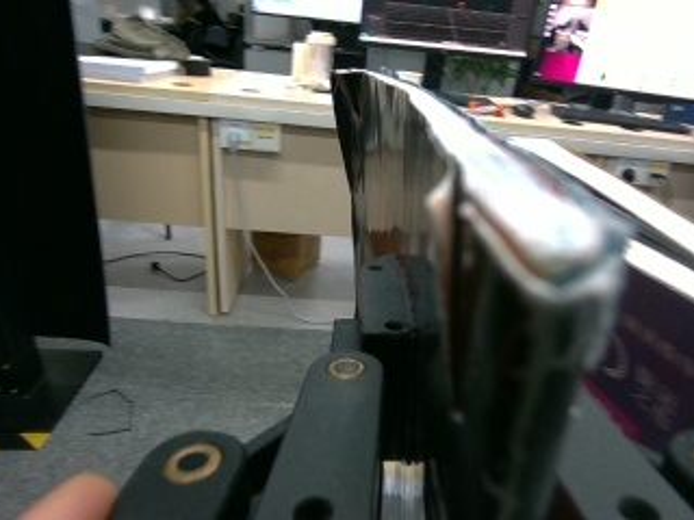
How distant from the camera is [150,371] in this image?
1381 millimetres

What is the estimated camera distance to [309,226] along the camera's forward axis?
1.516m

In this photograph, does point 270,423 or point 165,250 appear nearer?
point 270,423

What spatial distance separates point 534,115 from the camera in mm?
1461

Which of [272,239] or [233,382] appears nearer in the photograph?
[233,382]

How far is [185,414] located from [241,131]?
78.8 cm

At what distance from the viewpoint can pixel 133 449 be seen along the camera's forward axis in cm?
113.9

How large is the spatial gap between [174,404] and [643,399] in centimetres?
133.4

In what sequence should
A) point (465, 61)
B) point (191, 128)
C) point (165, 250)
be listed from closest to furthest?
point (191, 128)
point (465, 61)
point (165, 250)

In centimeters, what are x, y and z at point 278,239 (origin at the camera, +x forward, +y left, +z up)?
(183.2, 26.1, 7.9)

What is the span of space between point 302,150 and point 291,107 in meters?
0.128

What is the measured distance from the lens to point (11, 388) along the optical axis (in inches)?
48.57

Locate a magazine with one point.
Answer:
(499, 326)

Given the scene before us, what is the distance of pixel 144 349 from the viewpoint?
4.797 feet

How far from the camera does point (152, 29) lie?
1557 millimetres

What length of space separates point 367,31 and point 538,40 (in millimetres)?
588

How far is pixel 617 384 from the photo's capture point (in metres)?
0.109

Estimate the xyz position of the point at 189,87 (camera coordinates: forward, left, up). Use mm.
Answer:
(1355, 444, 489)
